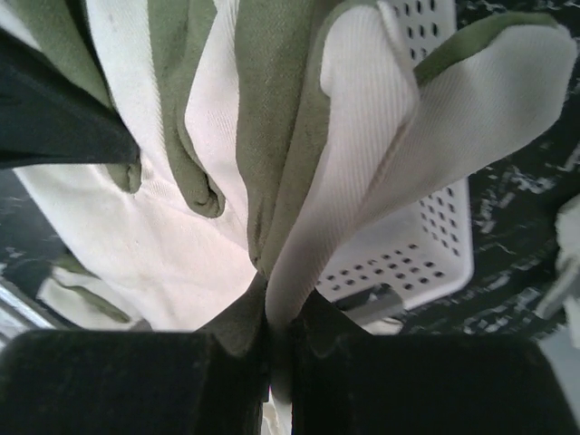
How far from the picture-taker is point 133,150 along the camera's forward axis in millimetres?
118

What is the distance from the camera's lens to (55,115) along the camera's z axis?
0.101 meters

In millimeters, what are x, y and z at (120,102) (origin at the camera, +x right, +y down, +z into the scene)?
(-51, -35, 105)

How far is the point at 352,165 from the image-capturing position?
68mm

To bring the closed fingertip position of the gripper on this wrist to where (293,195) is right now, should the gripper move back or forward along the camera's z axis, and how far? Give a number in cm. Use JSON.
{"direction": "back", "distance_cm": 5.9}

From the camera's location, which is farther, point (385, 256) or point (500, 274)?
point (500, 274)

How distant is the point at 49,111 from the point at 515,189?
1.371ft

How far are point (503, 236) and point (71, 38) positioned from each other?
1.438ft

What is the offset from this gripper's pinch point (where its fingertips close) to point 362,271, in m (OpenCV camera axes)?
(0.073, 0.029, 0.197)

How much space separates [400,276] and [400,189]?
0.266 meters

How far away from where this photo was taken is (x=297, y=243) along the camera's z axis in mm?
79

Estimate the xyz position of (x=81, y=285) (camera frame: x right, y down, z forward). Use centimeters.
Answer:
(-18.8, 5.8, 31.7)

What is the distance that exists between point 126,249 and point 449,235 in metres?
0.274

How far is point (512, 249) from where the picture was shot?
0.416 meters

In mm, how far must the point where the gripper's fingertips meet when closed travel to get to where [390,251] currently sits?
231

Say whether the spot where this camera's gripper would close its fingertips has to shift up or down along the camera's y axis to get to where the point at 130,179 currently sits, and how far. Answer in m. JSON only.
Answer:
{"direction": "up", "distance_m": 0.035}

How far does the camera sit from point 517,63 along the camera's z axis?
0.236ft

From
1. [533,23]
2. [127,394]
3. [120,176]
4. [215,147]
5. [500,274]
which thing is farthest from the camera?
[500,274]

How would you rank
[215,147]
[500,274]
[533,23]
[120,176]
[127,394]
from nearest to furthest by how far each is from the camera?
[127,394]
[533,23]
[215,147]
[120,176]
[500,274]

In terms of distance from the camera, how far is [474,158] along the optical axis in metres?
0.084

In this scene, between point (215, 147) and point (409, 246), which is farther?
point (409, 246)

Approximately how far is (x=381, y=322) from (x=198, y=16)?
400 mm

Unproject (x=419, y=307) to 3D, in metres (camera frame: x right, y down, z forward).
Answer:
(0.155, 0.104, 0.426)

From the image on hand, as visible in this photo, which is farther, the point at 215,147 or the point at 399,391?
the point at 215,147

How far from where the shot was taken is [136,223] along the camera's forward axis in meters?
0.140

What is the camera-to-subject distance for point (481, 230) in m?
0.394
